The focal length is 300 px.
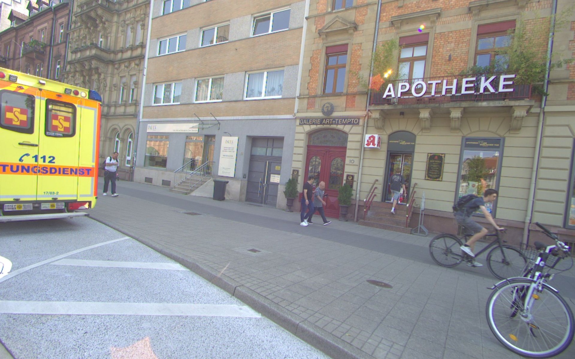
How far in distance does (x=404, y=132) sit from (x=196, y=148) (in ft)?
63.3

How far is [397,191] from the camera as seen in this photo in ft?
36.7

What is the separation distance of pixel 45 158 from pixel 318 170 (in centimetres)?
1044

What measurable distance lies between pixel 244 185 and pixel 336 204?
18.6 ft

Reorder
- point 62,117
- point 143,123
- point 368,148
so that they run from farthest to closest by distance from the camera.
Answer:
point 143,123 → point 368,148 → point 62,117

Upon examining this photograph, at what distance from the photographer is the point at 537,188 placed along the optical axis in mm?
9622

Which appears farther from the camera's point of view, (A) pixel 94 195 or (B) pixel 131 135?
(B) pixel 131 135

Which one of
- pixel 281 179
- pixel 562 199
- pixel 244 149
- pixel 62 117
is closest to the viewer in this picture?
pixel 62 117

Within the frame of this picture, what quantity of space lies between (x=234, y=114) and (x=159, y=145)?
52.7 feet

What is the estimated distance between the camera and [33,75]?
32.2 m

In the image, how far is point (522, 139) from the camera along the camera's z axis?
9976 millimetres

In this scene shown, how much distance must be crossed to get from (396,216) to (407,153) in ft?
8.80

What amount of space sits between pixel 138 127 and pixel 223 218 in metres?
15.8

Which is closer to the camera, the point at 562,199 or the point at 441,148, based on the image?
the point at 562,199

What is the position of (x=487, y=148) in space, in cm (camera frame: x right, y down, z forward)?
(701, -132, 1042)

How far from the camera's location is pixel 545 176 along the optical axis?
31.3 feet

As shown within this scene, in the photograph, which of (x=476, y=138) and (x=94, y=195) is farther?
(x=476, y=138)

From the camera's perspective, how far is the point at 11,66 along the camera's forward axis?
36.1 m

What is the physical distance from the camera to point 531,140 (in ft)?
32.3

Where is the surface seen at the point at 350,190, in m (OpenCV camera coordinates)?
(2.62, 0.11, 12.50)

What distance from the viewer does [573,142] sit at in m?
9.24

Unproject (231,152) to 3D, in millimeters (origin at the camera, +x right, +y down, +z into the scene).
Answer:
(-3279, -1910, 16827)

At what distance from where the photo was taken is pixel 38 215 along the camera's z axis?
700 cm
